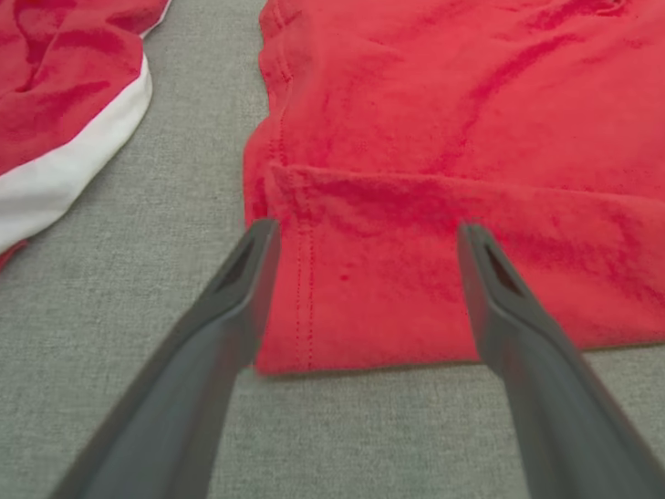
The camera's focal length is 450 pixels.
Query: What's the z-distance of point x=301, y=143 from the camera (inches)? Tell me briefly.
Result: About 7.8 inches from the camera.
Query: For the log: distance between point x=238, y=460 and point x=365, y=358 (inches)? Tell me briefly.
Result: Roughly 2.1 inches in a straight line.
Query: Measure the straight-line distance from point x=301, y=143 to point x=14, y=401. Use inches. Tell me briefly.
Result: roughly 5.7 inches
Query: Does point x=321, y=268 lie beyond 9 inches of the camera?
Result: no
Query: Depth check: is point x=45, y=88 in front of point x=14, y=401 from the camera's point of view?
Result: no
Query: Tell me the distance from the viewpoint to point x=365, y=358. Use inches. Tell me briefly.
Result: It's 6.2 inches away.
Query: I'd like the distance from the camera to point x=238, y=460. Use inches. Tell me briefly.
Result: Approximately 6.0 inches.
